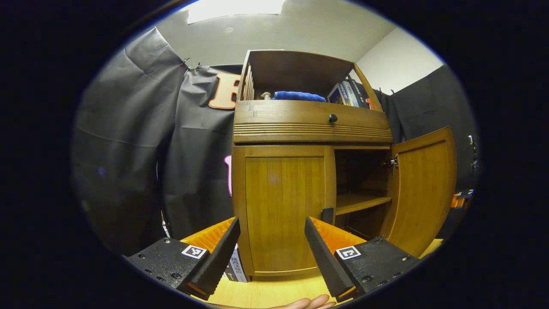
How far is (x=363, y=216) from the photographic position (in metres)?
0.465

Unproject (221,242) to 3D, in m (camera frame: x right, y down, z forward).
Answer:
(-0.041, 0.078, 0.083)

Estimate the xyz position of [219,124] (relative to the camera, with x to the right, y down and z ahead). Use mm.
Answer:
(-277, -185, 641)

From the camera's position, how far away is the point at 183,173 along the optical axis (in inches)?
20.31

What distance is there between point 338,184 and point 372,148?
0.380 m

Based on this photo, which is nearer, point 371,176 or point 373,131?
point 373,131

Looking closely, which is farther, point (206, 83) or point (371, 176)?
point (206, 83)

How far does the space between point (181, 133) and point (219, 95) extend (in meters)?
0.330

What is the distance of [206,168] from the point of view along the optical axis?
1.913 feet

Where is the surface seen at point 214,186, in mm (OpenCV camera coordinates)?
(-283, 165, 595)

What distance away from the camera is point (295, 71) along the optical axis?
0.573 metres

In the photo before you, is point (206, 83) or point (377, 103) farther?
point (206, 83)

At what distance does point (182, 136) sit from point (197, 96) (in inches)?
11.30

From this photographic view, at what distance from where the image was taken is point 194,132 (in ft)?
1.874

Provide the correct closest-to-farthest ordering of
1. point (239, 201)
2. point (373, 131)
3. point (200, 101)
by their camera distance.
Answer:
point (239, 201) → point (373, 131) → point (200, 101)

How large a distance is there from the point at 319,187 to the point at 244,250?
0.695 ft

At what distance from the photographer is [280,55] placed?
1.532 feet

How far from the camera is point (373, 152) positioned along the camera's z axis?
428 millimetres

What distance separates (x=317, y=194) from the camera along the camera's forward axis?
0.803 feet

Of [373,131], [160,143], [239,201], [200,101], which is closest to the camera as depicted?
[239,201]

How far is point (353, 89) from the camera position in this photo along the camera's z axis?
0.472 meters

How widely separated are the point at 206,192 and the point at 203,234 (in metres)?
0.555
